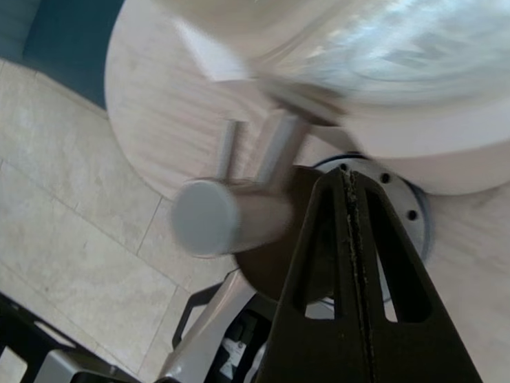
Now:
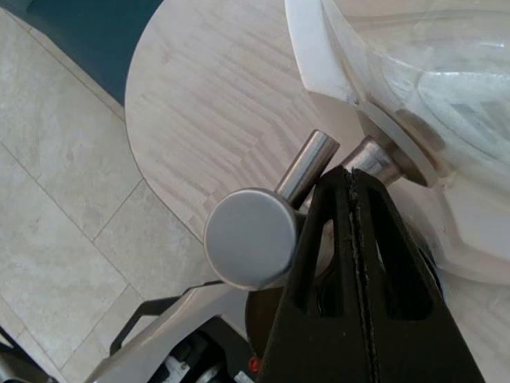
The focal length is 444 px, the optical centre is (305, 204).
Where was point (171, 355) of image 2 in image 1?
[226, 337]
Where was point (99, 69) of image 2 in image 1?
[96, 93]
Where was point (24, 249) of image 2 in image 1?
[80, 275]
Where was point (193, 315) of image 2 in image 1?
[237, 298]
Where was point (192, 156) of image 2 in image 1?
[175, 147]
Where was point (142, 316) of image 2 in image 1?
[193, 308]
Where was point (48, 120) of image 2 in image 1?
[71, 153]
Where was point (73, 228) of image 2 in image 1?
[117, 245]
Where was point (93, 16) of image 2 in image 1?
[80, 45]
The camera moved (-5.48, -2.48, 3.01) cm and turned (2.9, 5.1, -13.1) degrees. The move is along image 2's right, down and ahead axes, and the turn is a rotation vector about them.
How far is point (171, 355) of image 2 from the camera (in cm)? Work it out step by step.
In image 1: (226, 337)
Lens distortion: small
Corrected for the turn = (226, 337) rotated by (-2.9, -5.1, 13.1) degrees = (151, 338)
Disparity in x = 151 - 171 = -20 px
Pixels from centre = 151 - 305 = -154 px
Depth = (focal length · move right - pixels from centre · move ahead) / disparity = (444 · (-5.48) - (-154) · 3.01) / (-20) = (-2433.12 - (-463.54)) / (-20) = -1969.58 / (-20) = 98.5 cm
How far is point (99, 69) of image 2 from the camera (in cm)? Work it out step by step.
In image 1: (96, 93)
Lens distortion: small
Corrected for the turn = (96, 93) rotated by (-2.9, -5.1, 13.1) degrees = (79, 62)
Disparity in x = 79 - 99 = -20 px
Pixels from centre = 79 - 305 = -226 px
Depth = (focal length · move right - pixels from centre · move ahead) / disparity = (444 · (-5.48) - (-226) · 3.01) / (-20) = (-2433.12 - (-680.26)) / (-20) = -1752.86 / (-20) = 87.6 cm
